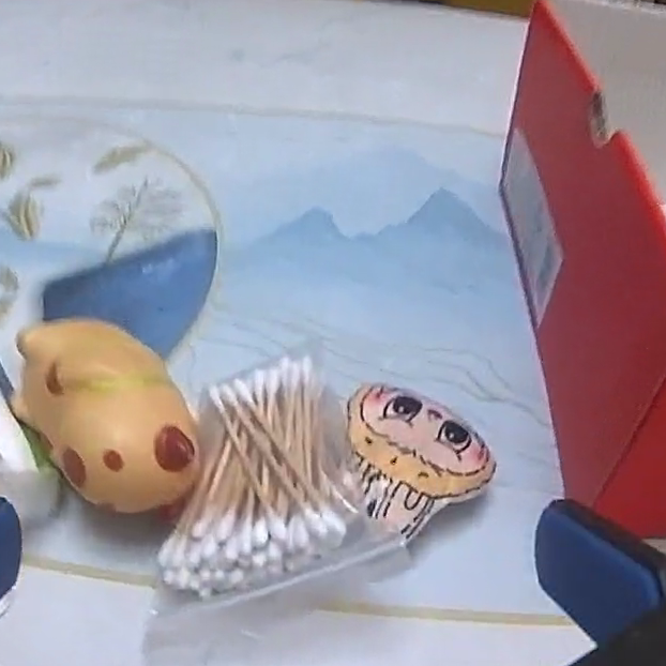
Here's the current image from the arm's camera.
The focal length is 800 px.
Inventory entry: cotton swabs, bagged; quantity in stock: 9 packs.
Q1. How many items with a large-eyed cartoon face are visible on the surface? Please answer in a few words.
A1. One item

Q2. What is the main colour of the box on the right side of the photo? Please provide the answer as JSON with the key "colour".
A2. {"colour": "red"}

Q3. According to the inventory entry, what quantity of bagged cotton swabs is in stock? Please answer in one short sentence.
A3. The quantity in stock is 9 packs.

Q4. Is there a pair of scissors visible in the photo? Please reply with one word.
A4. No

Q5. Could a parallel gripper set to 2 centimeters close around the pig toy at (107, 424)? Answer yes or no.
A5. no

